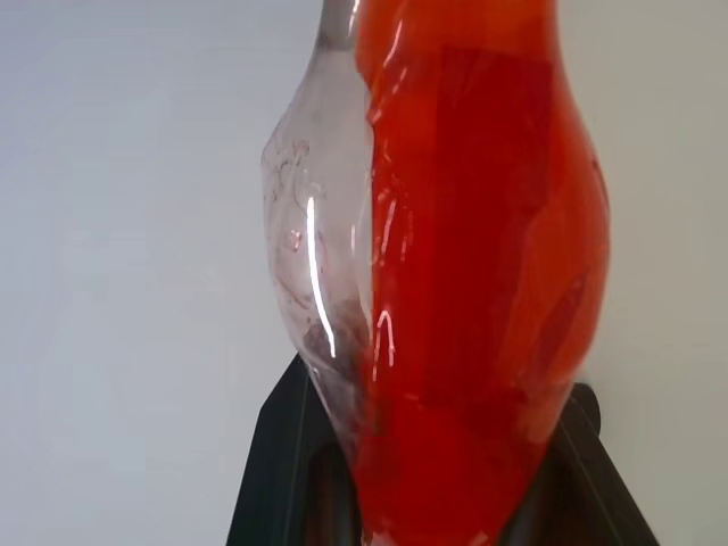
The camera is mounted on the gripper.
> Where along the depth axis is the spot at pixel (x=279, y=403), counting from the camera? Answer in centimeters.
about 6.9 cm
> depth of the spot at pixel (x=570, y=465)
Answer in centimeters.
about 6.6 cm
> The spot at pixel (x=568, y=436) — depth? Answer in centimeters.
about 6.9 cm
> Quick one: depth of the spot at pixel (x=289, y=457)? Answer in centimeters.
about 6.1 cm
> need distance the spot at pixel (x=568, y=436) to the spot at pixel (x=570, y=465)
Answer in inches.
about 0.2 in
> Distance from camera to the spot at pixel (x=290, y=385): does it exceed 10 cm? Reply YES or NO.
NO
